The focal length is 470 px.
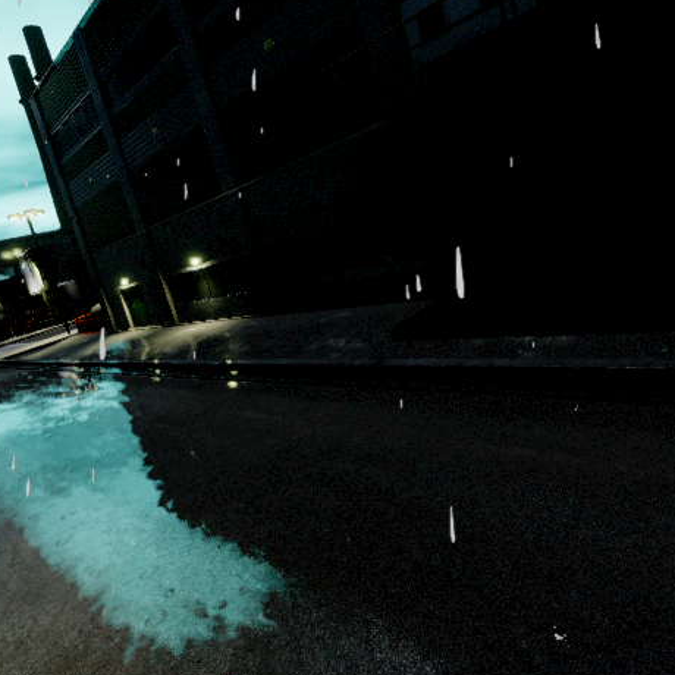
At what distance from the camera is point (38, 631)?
4.57 m

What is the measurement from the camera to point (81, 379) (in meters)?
17.0

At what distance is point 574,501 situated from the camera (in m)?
4.47

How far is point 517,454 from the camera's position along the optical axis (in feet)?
17.7

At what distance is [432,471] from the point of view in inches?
215

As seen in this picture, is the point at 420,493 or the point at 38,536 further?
the point at 38,536

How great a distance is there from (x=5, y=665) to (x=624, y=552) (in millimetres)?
5268

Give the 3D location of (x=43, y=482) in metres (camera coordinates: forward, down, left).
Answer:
(8.21, 2.52, 5.20)

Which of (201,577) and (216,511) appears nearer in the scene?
(201,577)

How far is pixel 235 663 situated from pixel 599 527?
305 centimetres

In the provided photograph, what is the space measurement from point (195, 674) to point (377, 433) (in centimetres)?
361

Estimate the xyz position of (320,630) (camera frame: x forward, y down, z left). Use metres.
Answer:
(3.80, 2.22, 0.15)

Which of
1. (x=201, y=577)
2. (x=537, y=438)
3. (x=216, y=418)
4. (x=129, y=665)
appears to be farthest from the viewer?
(x=216, y=418)

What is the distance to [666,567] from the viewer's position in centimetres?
361

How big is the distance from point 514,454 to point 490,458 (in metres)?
0.25

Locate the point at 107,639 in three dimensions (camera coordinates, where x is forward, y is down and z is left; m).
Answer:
(4.26, 2.63, 2.03)

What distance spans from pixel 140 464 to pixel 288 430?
2.59 metres

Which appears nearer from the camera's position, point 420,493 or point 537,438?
point 420,493

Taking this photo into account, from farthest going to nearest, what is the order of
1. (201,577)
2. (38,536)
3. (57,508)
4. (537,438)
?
(57,508)
(38,536)
(537,438)
(201,577)

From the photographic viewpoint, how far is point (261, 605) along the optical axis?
13.8ft

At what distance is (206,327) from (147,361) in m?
5.43

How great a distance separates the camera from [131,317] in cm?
2803

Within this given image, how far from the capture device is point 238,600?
431 centimetres
